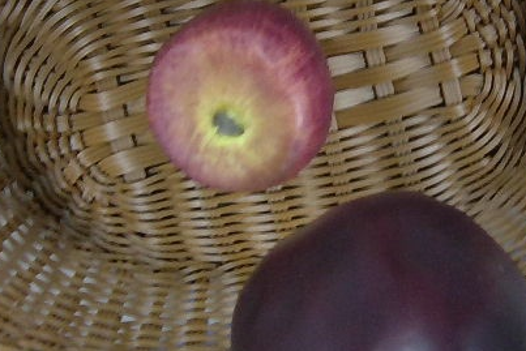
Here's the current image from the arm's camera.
Question: If objects were handed over in order from the top of the image to the bottom, which of the red apple at (239, 97) or the maroon apple at (390, 349) would be handed over first?
Answer: the red apple

Question: Suppose you stand behind the camera facing the same way. Which shoulder, left or right, is the maroon apple at (390, 349) closer to?
Answer: right

Question: Suppose a robot drags the maroon apple at (390, 349) a little to the left. Relative to the image, is that toward the centre or away from the centre?
Answer: toward the centre

